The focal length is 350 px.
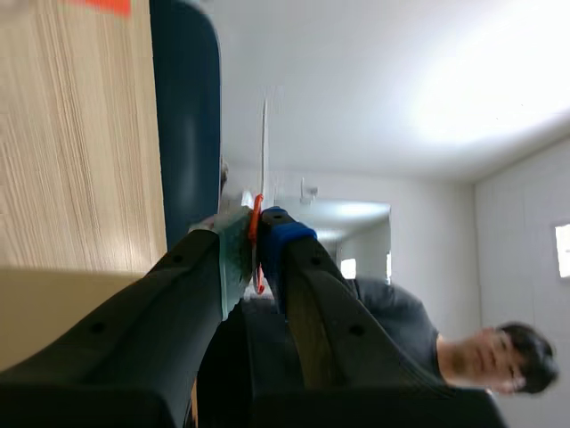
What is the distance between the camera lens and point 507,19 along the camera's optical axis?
1.26 meters

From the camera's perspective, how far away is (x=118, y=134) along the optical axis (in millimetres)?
381

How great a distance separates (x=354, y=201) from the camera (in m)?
2.91

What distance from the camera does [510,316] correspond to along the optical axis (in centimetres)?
239.3

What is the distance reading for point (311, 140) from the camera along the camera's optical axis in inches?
93.46

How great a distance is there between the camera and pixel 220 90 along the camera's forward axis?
1.915 ft

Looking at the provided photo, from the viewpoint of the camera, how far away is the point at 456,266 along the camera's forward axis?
279.6cm

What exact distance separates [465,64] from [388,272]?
172.3 cm

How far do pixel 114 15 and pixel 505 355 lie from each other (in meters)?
1.15

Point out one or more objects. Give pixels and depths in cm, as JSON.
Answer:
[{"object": "person", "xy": [392, 307], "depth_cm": 111.5}]

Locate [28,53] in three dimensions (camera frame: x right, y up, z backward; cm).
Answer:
(-18.1, 10.9, -23.7)

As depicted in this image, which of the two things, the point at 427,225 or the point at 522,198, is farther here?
the point at 427,225

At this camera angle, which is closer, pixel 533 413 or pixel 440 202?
pixel 533 413

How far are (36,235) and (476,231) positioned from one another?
3.10 meters

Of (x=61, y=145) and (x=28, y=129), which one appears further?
(x=61, y=145)

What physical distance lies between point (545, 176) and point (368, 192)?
1217 mm

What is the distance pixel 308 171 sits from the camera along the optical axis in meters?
2.95

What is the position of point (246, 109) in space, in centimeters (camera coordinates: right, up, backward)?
(-25.6, 59.9, -203.7)
